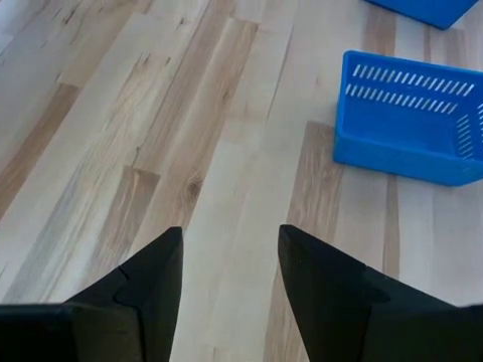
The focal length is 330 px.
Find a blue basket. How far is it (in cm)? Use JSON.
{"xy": [424, 121], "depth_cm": 36.6}
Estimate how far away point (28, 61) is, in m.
0.41
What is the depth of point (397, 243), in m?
0.30
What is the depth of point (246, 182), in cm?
33.2
